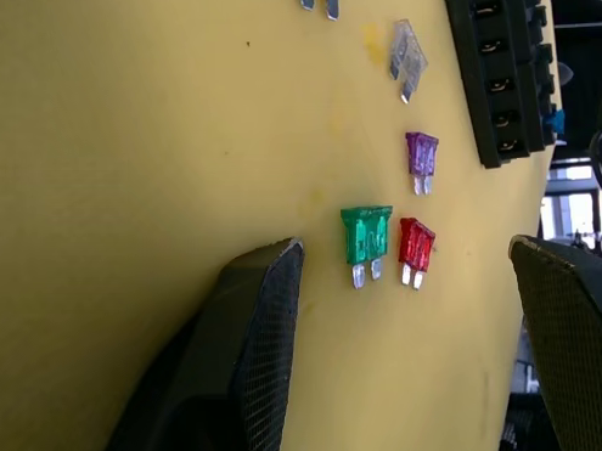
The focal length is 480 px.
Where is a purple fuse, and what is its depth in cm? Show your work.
Pixel: (422, 146)
Endpoints: (422, 133), (422, 193)
Size in pixels = 193 - 133 = 60 px
Actual size ≈ 1.9 cm
Depth = focal length × actual size / size in pixels = 480 × 1.9 / 60 = 15.2 cm
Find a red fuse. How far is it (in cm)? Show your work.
Pixel: (416, 246)
Endpoints: (415, 288), (418, 221)
Size in pixels = √((418 - 415)² + (288 - 221)²) = 67 px
Actual size ≈ 2.1 cm
Depth = focal length × actual size / size in pixels = 480 × 2.1 / 67 = 15.0 cm
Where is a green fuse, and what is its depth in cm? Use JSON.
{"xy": [365, 223], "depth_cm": 11.5}
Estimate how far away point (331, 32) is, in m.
0.109
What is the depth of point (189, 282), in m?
0.073
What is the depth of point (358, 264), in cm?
11.4
